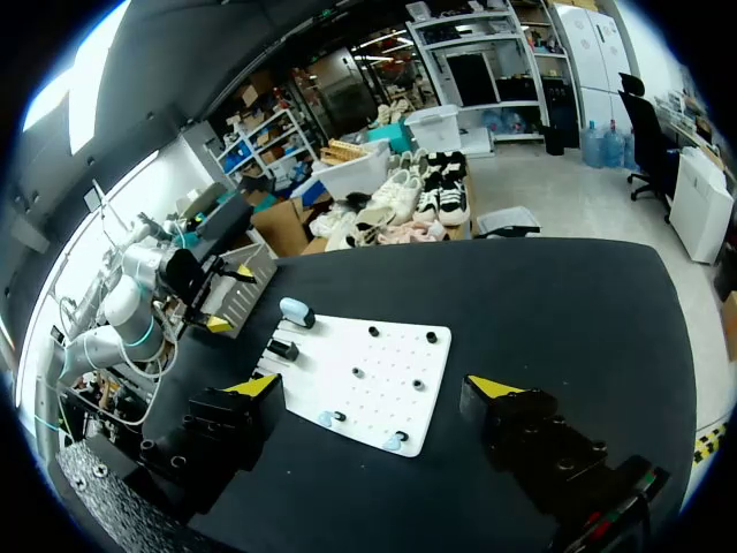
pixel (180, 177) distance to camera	3.21 m
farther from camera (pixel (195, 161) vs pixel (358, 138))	Pixel (195, 161)
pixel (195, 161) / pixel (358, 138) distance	4.31 m
